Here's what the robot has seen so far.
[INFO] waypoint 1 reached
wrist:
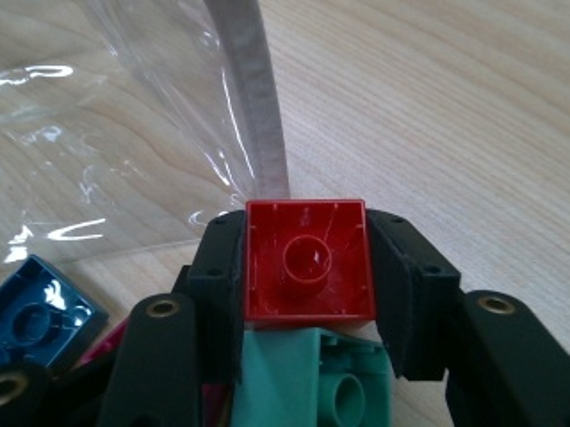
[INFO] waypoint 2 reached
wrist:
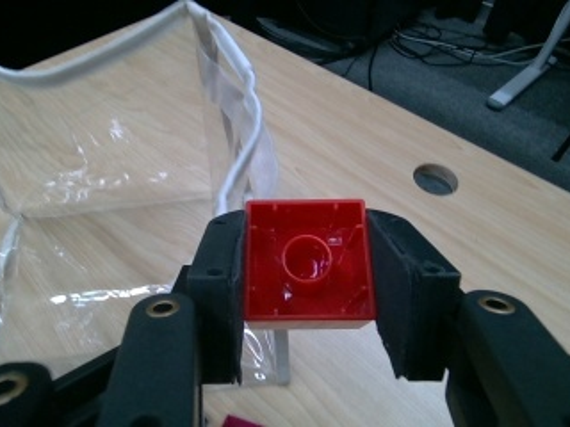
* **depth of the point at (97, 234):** 37.8 cm
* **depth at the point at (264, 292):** 9.7 cm
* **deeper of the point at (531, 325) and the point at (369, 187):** The point at (369, 187)
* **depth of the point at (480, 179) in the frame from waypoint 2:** 44.2 cm
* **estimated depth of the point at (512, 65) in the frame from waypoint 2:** 177.6 cm
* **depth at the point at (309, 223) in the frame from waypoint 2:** 10.6 cm
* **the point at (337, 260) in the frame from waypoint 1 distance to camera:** 9.5 cm
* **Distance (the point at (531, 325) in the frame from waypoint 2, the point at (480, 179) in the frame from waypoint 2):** 42.3 cm
